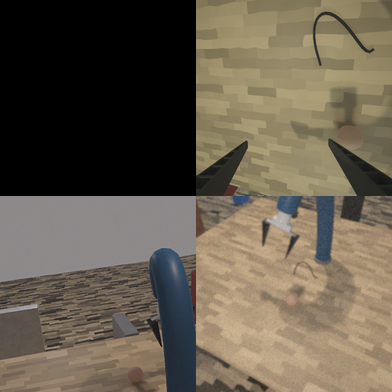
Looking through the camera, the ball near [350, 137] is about 25.9 centimetres away.
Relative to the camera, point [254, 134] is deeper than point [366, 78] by 10.2 centimetres.
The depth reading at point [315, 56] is 27.5 centimetres.
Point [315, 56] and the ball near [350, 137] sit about 20.6 centimetres from each other.
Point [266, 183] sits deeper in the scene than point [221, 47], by 11.5 centimetres.
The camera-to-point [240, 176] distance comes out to 44.1 centimetres.
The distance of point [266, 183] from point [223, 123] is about 28.6 centimetres.
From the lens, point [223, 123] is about 38.4 centimetres away.
